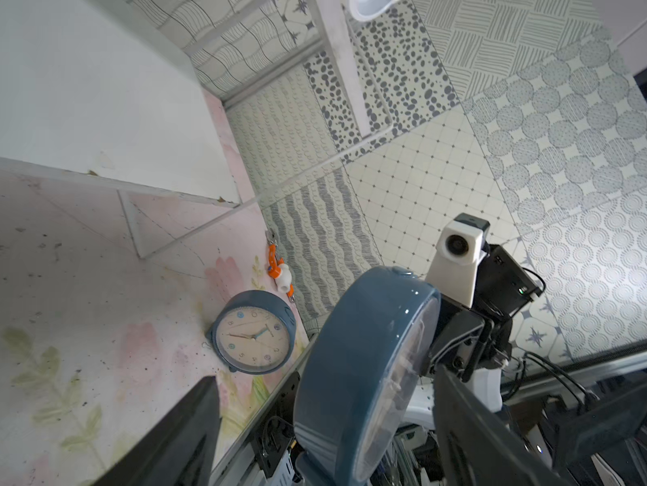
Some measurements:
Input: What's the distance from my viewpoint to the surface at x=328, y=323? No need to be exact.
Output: 0.16 m
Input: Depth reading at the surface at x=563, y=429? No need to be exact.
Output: 0.54 m
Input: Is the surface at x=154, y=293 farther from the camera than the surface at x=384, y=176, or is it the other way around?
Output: the surface at x=384, y=176
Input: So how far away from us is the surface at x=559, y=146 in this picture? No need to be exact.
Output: 0.64 m
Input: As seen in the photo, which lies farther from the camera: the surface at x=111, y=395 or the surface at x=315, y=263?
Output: the surface at x=315, y=263
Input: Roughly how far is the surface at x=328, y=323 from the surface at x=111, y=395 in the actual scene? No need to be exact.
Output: 0.27 m
